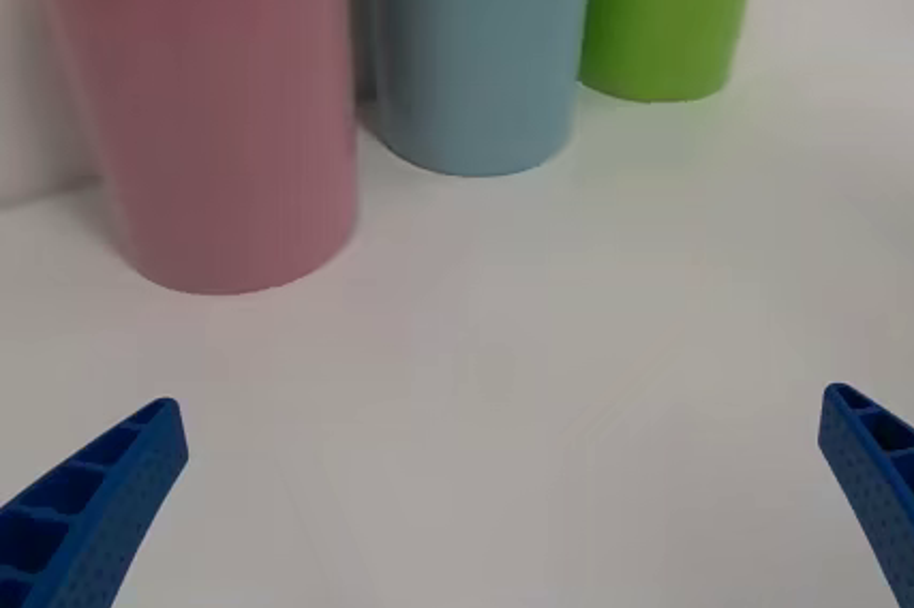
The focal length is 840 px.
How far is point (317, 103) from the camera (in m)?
0.459
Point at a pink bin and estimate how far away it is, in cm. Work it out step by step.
Pixel: (202, 58)
Edges: (68, 70), (352, 59)
Apparent size = √((352 - 68)² + (70 - 59)²) = 284 px
Physical size ≈ 14.6 cm
Depth = focal length × physical size / apparent size = 840 × 14.6 / 284 = 43.2 cm
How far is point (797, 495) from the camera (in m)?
0.383
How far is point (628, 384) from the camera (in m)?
0.440
